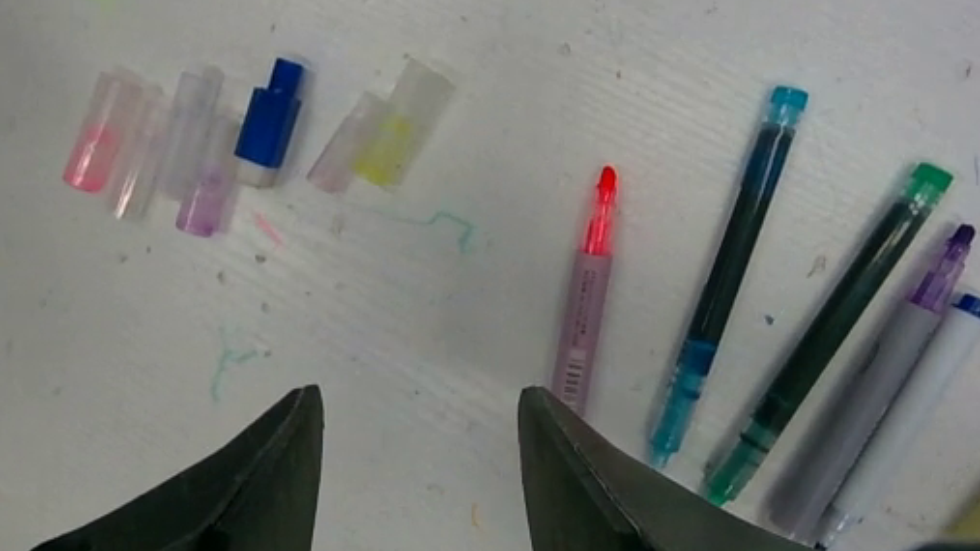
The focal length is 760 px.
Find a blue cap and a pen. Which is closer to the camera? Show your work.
Blue cap: at (269, 120), depth ≈ 23.2 cm
Pen: at (778, 132), depth ≈ 21.0 cm
Compare the depths: 21.0 < 23.2
Closer to the camera: pen
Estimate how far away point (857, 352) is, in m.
0.219
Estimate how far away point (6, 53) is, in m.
0.259
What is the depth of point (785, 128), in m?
0.209
